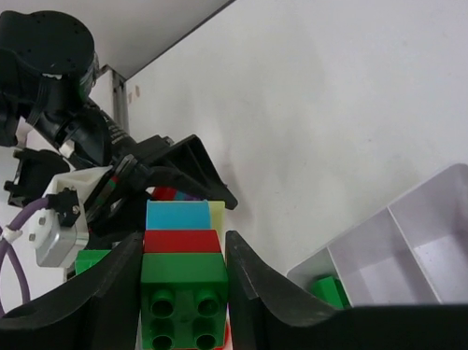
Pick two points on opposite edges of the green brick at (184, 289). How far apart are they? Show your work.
Real size ≈ 3.5 cm
Opposite edges: (184, 253), (184, 348)
Size in the image = 348 - 253 = 95 px
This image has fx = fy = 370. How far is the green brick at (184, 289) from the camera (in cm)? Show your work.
Depth = focal length × real size / size in the image = 370 × 3.5 / 95 = 13.6 cm
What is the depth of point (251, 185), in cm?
44.5
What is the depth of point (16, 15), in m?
0.260
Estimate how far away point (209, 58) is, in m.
0.576
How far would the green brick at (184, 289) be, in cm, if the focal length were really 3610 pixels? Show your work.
Depth = focal length × real size / size in the image = 3610 × 3.5 / 95 = 133.0 cm
